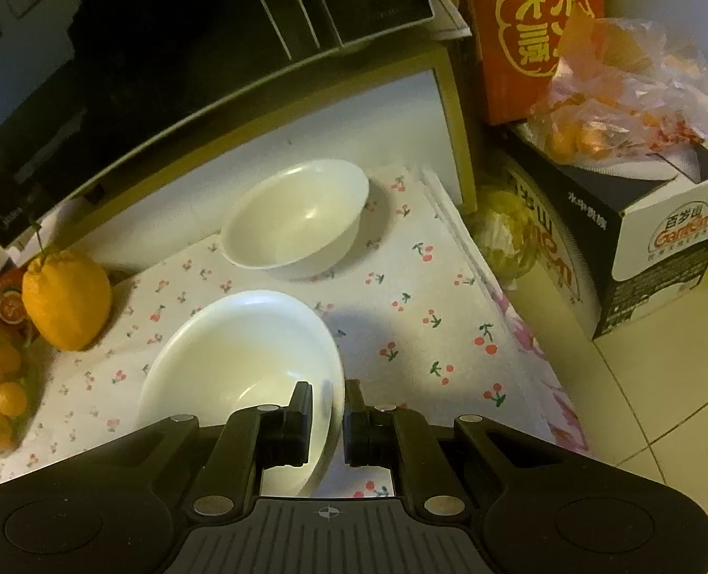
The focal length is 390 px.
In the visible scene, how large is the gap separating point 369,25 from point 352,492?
0.975 feet

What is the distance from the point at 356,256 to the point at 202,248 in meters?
0.167

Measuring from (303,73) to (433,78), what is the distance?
12.0 cm

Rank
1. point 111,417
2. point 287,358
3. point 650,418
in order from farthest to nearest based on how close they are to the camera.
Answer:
1. point 650,418
2. point 111,417
3. point 287,358

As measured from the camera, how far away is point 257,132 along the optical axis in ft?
1.071

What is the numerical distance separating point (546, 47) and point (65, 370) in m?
0.675

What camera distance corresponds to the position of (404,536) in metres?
0.050

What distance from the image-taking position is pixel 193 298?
1.038ft

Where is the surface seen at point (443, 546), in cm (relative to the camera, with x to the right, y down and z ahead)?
(1.3, 3.7, 4.7)

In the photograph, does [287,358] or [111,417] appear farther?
[111,417]

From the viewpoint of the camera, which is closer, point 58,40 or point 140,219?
point 58,40

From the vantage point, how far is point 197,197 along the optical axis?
1.167 ft

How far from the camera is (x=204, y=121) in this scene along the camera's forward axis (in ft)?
1.109

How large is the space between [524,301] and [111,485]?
1.996 ft

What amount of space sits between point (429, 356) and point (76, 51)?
32.2 cm

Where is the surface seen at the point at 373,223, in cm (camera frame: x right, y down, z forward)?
(1.5, -4.8, 29.9)

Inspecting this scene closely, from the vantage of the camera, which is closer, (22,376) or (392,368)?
(392,368)

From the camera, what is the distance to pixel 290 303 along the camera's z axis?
0.155 metres

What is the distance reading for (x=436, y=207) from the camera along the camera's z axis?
28.8 centimetres

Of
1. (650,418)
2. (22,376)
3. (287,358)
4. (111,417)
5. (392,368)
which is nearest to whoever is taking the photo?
(287,358)

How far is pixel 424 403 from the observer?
0.644 ft

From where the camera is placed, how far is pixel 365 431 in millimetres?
95

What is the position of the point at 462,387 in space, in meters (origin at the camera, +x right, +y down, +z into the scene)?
(0.056, 0.051, 0.193)
